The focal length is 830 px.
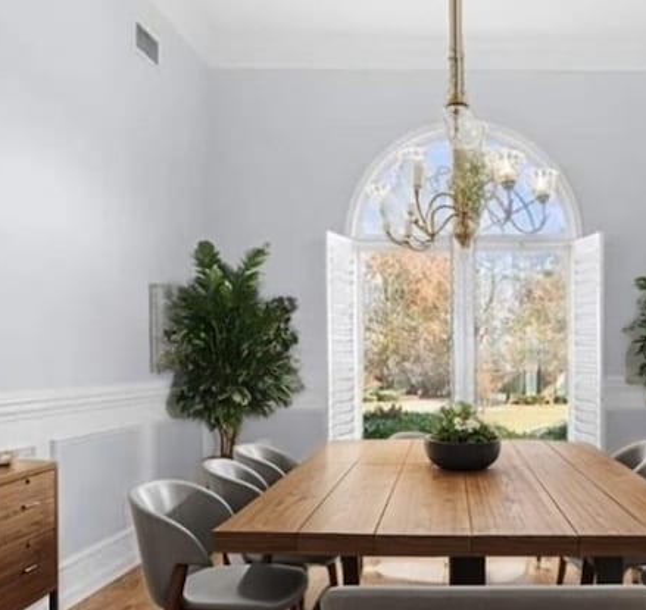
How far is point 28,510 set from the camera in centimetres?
316

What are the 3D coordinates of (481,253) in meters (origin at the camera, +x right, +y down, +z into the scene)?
(1.25, -0.40, 6.47)

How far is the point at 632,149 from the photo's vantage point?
249 inches

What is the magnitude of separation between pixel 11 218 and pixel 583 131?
4.39m

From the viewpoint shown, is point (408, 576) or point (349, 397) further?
point (349, 397)

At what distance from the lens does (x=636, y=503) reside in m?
2.46

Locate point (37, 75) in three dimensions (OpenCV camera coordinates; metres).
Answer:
(-1.34, -1.07, 3.97)

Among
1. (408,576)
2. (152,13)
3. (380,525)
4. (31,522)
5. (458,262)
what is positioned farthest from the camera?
(458,262)

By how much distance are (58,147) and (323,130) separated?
108 inches

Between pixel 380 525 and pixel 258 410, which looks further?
pixel 258 410

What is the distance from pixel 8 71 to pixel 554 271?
428 centimetres

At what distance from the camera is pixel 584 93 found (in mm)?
6372

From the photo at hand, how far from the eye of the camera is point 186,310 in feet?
18.6

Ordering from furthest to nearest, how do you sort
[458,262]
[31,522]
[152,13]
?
[458,262] → [152,13] → [31,522]

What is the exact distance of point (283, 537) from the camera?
210cm

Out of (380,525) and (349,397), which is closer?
(380,525)

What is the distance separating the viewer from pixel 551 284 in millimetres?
6447

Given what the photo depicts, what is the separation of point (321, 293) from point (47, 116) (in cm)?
282

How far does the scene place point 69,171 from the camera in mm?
4292

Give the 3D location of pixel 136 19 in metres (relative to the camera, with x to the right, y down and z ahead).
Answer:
(-1.13, -1.73, 5.14)

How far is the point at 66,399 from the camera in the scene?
13.6ft

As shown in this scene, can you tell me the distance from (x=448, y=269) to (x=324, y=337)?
1.11m

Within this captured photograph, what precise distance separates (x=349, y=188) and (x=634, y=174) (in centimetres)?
219
